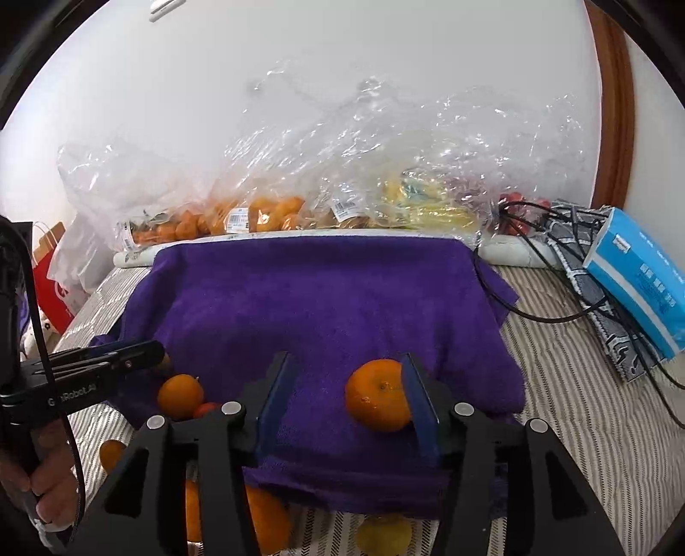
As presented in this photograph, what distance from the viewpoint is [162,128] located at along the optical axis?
33.0 centimetres

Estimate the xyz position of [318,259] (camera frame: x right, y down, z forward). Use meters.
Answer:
(-0.028, -0.031, 0.258)

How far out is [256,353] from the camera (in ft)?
0.637

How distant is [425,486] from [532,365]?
0.133 meters

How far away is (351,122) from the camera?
29.4 cm

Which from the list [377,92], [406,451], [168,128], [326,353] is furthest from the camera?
[168,128]

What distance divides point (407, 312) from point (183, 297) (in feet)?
0.791

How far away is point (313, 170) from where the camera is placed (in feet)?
1.064

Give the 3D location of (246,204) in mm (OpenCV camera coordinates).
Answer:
(-146, -126, 348)

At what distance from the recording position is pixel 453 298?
194 millimetres

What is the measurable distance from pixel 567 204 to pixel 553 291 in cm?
24.7

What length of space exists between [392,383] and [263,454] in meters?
0.082

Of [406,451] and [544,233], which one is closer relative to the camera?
[406,451]

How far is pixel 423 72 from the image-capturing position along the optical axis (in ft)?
0.881

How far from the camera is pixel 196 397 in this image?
0.471 ft

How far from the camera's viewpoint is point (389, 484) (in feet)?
0.297

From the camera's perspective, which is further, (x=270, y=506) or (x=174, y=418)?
(x=174, y=418)

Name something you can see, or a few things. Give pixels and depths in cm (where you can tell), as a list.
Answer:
- red fruit [206, 409]
- yellow fruit [383, 535]
- red paper bag [52, 282]
- blue tissue box [642, 274]
- tangerine [377, 396]: 12.7 cm
- towel [321, 300]: 23.3 cm
